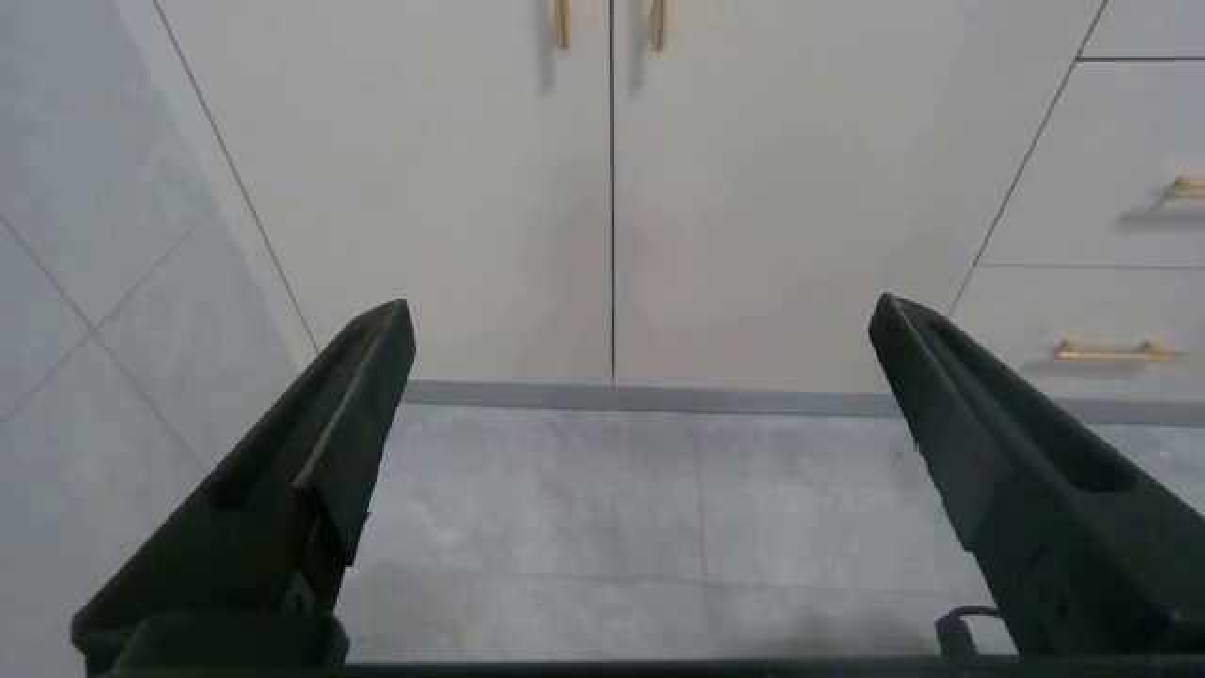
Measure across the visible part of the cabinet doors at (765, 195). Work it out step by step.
Actual span ~ 40.3 cm
Endpoints: (616, 195), (1004, 195)
Span in the image = 1004 - 616 = 388 px
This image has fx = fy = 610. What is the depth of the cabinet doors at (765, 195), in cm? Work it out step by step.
Distance from the camera = focal length * actual span / span in the image = 610 * 40.3 / 388 = 63.4 cm
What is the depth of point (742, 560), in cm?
78.3
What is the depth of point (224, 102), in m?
0.589
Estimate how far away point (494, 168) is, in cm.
62.8
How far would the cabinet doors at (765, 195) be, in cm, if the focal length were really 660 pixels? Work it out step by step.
Distance from the camera = focal length * actual span / span in the image = 660 * 40.3 / 388 = 68.6 cm
